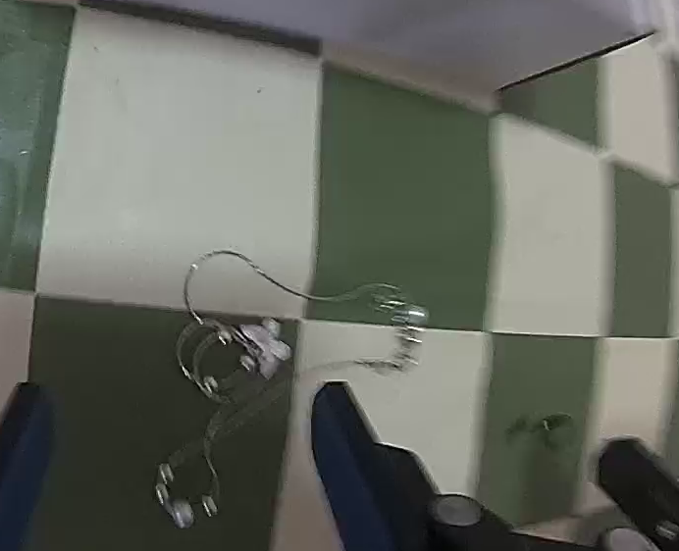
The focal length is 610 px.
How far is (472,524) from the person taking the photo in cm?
8.3

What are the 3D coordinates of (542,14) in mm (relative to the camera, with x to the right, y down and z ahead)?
(59, -68, 148)

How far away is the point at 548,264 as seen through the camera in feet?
0.744

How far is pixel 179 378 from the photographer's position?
153 mm

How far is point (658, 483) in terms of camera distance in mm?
164

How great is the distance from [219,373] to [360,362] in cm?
4.5

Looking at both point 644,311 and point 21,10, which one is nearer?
point 21,10

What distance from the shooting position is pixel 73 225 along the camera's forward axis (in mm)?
139

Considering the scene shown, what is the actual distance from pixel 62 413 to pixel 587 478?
219 mm

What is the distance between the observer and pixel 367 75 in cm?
18.4

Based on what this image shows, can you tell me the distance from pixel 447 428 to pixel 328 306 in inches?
2.53

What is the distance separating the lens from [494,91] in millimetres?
213

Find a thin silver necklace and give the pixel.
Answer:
[254, 356]

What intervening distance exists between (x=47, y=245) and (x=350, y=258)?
87mm

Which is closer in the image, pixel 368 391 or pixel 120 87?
pixel 120 87

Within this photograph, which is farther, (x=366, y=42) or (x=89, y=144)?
(x=366, y=42)

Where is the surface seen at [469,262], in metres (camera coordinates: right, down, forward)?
(0.045, -0.004, 0.204)

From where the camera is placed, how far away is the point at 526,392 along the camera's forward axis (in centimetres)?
22.0
